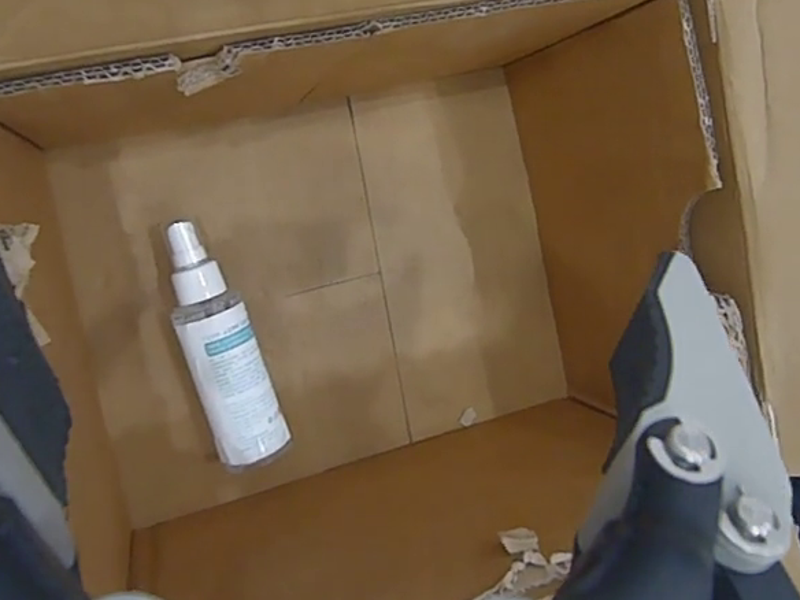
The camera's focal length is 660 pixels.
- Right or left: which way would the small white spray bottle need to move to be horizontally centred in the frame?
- right
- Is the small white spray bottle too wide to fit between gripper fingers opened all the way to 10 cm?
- no
